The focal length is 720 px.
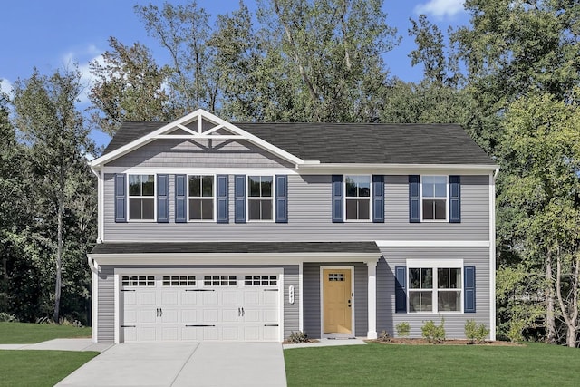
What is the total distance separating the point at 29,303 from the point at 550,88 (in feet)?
99.2

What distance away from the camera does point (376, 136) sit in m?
27.1

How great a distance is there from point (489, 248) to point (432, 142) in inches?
176

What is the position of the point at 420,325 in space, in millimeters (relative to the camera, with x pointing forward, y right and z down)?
(24125, 4369, 4414)

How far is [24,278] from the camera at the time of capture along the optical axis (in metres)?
40.2

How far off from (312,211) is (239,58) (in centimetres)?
2153

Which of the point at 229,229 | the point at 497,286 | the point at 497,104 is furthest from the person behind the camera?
the point at 497,104

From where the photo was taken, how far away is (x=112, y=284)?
2311cm

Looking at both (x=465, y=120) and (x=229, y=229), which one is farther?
(x=465, y=120)

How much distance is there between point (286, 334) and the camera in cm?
2311

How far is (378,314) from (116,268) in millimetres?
8686

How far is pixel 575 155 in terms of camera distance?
90.3 ft

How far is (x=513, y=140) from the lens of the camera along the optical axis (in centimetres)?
2877

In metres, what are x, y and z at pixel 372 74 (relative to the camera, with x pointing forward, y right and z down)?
(45.06, 5.17, -7.40)

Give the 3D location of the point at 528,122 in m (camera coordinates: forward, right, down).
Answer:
(27.98, 9.24, -2.74)

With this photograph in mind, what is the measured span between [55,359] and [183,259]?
5.17 metres

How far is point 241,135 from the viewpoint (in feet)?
79.5

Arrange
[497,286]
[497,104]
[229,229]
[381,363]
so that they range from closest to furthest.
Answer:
[381,363], [229,229], [497,286], [497,104]

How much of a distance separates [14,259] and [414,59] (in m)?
30.2

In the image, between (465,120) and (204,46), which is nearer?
(465,120)

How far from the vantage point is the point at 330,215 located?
24.5 m

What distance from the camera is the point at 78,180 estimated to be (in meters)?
41.3

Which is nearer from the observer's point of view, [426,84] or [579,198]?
[579,198]
